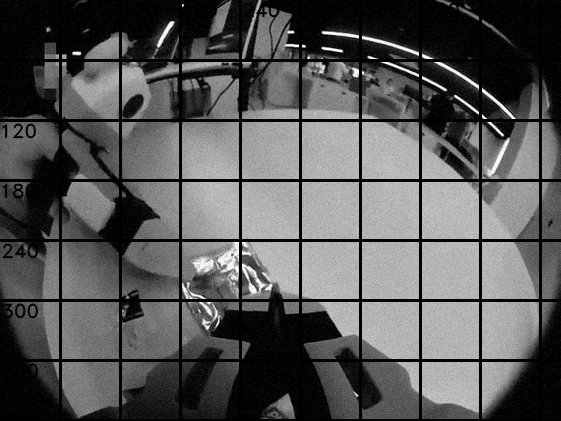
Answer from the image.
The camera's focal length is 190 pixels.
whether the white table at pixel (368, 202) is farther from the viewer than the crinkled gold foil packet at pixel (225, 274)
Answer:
Yep.
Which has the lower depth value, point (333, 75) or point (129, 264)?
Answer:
Point (129, 264).
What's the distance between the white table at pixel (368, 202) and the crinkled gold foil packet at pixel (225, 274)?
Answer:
Around 19.6 centimetres.
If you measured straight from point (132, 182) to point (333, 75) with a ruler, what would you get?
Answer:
Around 436.1 centimetres.
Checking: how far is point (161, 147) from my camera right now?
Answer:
Around 25.4 centimetres.
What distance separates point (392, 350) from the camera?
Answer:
Around 9.5 centimetres.
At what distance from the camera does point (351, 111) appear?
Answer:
Around 195.1 centimetres.
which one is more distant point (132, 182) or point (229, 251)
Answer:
Point (132, 182).
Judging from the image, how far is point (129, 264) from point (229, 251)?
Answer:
Around 9.2 centimetres.
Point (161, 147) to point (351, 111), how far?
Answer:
Around 232.9 centimetres.
